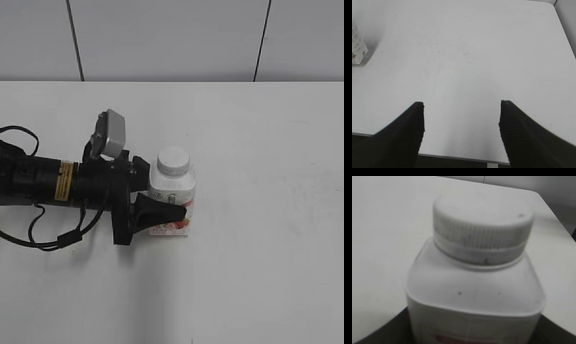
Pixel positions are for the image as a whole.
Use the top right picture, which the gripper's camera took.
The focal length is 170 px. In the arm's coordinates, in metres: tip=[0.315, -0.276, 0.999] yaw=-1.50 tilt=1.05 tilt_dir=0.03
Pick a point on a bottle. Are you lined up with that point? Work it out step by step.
Bottle: at (357, 45)
Where the gripper would land if it went straight down: (453, 166)
Error right in the image ~ -0.217 m
Error up in the image ~ 0.238 m
Image right, in the arm's axes = (cos(yaw), sin(yaw)) = (cos(-1.50), sin(-1.50)) = (0.071, -0.997)
Image up, in the arm's axes = (-sin(yaw), cos(yaw)) = (0.997, 0.071)
Move = error right * image right + error up * image up = -0.217 * (0.071, -0.997) + 0.238 * (0.997, 0.071) = (0.222, 0.233) m
Goal = tip + move = (0.315, -0.276) + (0.222, 0.233) = (0.537, -0.043) m
Length of the move = sqrt(0.222**2 + 0.233**2) = 0.322 m
Lined up (within 0.02 m)? 0.322 >= 0.02, so no
